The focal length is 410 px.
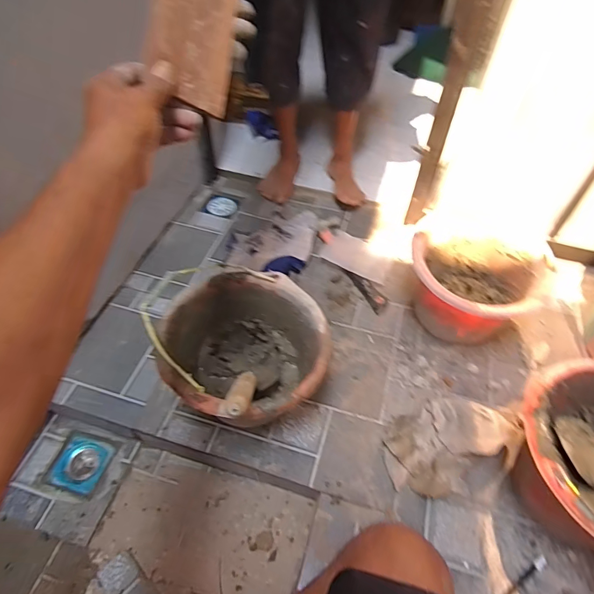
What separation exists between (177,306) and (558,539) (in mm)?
761

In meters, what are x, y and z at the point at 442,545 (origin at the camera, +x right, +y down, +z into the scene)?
(0.240, 0.410, 0.675)

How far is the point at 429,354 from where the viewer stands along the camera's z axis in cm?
89.4

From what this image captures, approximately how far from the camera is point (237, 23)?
482 mm

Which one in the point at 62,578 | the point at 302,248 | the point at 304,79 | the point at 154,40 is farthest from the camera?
the point at 304,79

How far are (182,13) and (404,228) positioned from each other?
83.9 centimetres

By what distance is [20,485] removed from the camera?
791 millimetres

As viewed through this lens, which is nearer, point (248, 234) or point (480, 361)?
point (480, 361)

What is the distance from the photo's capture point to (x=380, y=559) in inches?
21.33

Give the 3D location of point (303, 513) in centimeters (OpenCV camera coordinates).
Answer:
(1.3, 40.5, 76.6)

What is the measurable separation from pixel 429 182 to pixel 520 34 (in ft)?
1.119

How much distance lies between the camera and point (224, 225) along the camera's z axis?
3.779 ft

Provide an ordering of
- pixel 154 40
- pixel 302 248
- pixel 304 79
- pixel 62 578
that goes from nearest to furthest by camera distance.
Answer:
pixel 154 40 → pixel 62 578 → pixel 302 248 → pixel 304 79

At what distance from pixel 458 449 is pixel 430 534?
0.150m

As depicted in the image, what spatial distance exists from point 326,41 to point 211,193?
517 millimetres

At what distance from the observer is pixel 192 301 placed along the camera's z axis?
0.746m

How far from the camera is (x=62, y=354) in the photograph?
308mm

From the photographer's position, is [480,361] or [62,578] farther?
[480,361]

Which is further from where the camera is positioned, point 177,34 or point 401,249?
point 401,249

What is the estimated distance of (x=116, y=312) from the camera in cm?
93.3

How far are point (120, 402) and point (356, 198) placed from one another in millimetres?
819

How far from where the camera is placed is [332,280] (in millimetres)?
1017

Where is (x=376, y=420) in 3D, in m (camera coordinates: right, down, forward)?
(0.155, 0.241, 0.797)
